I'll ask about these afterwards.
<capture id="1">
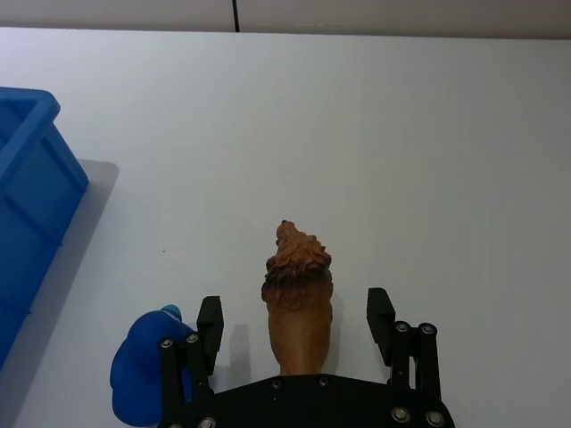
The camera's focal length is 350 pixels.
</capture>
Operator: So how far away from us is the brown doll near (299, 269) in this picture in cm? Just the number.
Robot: 15.2
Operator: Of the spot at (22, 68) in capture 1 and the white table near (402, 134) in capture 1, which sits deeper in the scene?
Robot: spot at (22, 68) in capture 1
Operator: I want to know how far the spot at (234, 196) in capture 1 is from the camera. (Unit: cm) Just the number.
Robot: 26.2
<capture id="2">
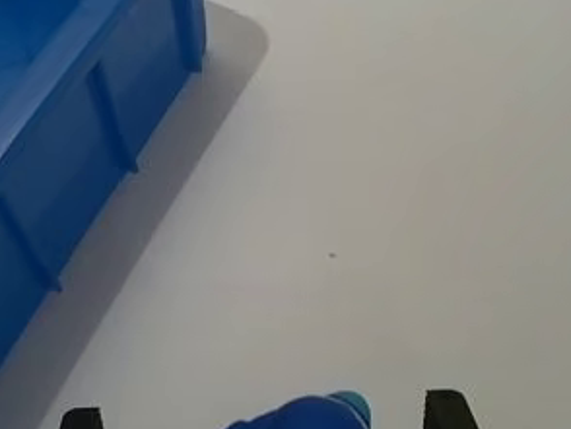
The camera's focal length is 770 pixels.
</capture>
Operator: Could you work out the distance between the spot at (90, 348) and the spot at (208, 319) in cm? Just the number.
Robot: 3.5
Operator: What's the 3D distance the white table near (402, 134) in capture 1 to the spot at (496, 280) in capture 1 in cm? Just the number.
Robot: 14.2
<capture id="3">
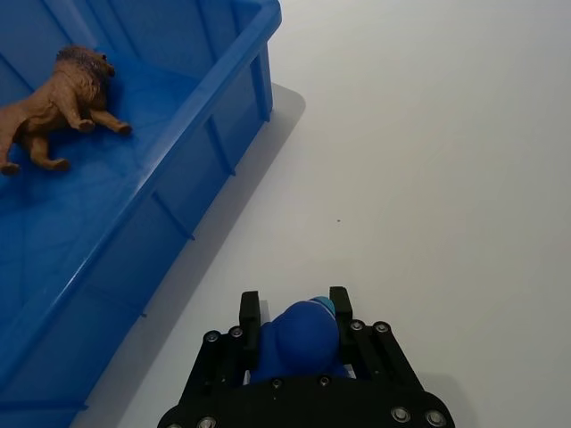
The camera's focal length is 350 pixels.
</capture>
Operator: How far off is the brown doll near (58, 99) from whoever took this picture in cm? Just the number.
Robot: 21.0
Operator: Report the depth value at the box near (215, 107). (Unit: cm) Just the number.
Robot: 16.1
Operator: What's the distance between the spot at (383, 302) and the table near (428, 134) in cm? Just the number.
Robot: 11.7
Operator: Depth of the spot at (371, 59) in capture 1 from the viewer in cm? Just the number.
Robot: 37.1
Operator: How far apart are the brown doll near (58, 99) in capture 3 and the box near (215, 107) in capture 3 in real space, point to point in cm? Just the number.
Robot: 11.7
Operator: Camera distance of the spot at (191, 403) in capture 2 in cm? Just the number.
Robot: 21.1
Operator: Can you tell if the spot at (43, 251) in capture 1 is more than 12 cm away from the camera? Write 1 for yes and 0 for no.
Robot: 1
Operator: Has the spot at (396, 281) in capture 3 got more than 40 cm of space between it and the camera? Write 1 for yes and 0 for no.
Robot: 0
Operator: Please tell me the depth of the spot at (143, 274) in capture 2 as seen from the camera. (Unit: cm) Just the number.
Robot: 23.1
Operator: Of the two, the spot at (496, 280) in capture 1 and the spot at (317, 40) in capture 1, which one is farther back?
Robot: spot at (317, 40) in capture 1
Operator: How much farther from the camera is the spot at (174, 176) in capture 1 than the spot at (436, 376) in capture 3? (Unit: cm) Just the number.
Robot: 11.0
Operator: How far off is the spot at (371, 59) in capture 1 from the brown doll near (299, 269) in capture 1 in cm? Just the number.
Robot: 30.1
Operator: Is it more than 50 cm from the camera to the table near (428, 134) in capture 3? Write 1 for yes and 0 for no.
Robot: 0
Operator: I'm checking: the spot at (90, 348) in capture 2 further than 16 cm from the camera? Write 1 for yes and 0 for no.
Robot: 1
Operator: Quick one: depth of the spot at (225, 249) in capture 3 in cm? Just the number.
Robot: 19.8
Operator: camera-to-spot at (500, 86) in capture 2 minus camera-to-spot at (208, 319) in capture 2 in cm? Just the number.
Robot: 4.9
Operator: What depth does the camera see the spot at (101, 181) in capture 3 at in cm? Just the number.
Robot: 21.8
